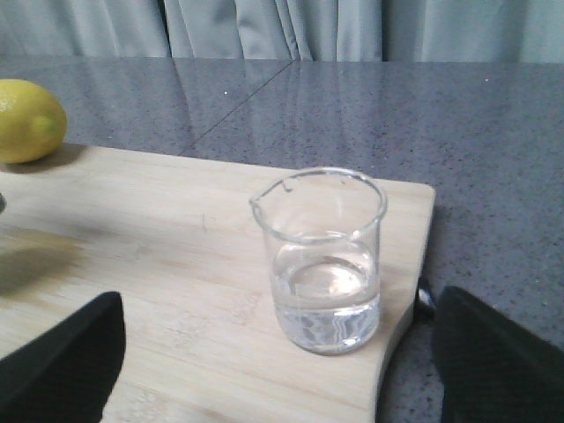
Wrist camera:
In gripper terms, how much left/right and up/down until the tool tip points at the lemon?
Left: 18.2cm; up: 2.0cm.
What is the forward (approach-axis) distance from the jaw tips to the lemon?
Around 22.3cm.
